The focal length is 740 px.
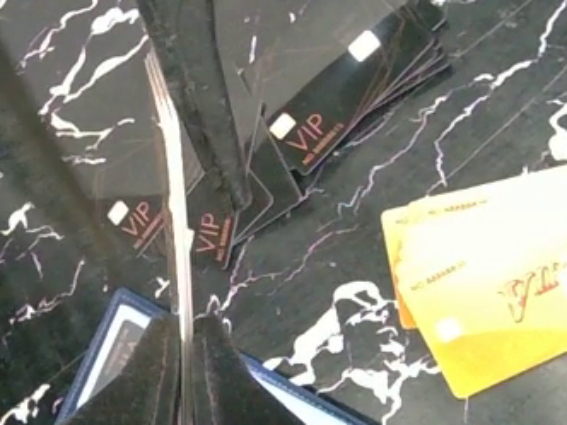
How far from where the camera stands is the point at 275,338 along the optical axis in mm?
347

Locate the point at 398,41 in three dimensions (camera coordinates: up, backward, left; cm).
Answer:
(7.8, -35.0, -5.1)

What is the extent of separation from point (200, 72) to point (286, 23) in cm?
26.9

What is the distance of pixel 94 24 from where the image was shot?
424 millimetres

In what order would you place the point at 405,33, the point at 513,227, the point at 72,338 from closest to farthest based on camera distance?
the point at 513,227 < the point at 405,33 < the point at 72,338

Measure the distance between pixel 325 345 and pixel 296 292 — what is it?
28mm

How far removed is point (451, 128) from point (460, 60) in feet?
0.106

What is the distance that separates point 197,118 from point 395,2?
0.817 ft

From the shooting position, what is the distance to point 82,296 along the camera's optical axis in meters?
0.387

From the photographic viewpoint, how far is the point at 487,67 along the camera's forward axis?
343 mm

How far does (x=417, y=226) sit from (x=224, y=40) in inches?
5.78

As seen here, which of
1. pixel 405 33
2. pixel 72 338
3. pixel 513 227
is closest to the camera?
pixel 513 227

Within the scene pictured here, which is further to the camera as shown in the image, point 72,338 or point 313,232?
point 72,338

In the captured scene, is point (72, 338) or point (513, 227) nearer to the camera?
point (513, 227)

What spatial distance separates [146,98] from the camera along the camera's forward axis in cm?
40.1

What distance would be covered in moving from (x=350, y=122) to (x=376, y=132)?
0.014 meters

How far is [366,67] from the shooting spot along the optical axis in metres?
0.352

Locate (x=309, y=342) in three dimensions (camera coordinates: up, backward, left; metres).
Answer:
(-0.060, -0.342, -0.011)

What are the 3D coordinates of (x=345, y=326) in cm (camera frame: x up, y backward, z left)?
(-5.2, -33.8, -2.7)

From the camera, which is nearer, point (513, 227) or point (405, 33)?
point (513, 227)

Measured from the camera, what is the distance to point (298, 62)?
0.365m

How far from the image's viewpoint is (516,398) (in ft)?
1.013

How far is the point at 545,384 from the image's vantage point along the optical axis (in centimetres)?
30.7
